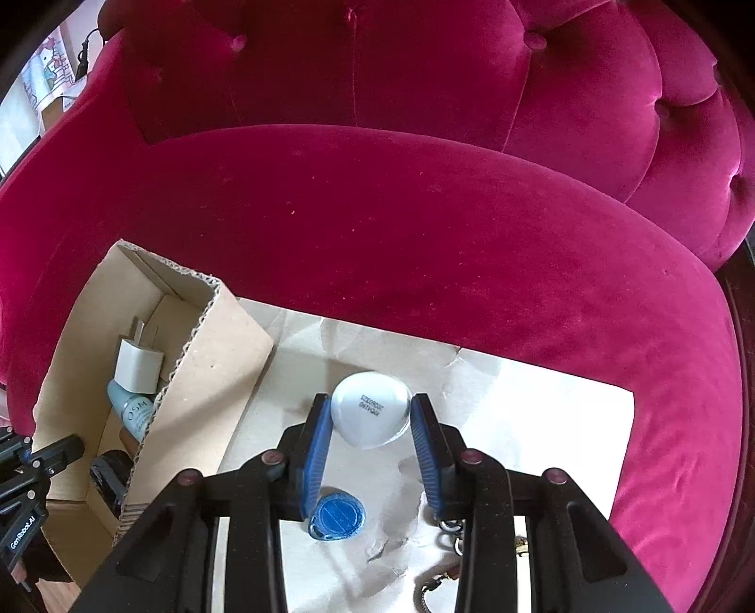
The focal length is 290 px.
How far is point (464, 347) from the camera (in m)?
0.160
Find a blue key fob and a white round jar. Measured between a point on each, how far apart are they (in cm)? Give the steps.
Blue key fob: pixel (338, 517), depth ≈ 12.6 cm
White round jar: pixel (369, 415), depth ≈ 11.7 cm
Offset in the image plane ≈ 6.4 cm
Depth offset = 12.6 - 11.7 = 0.9 cm
Total distance = √(offset in the image plane² + depth offset²) = √(6.4² + 0.9²) = 6.5 cm
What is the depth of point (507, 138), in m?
0.246
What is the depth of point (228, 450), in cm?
14.2
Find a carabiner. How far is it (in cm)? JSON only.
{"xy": [453, 538], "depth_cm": 12.0}
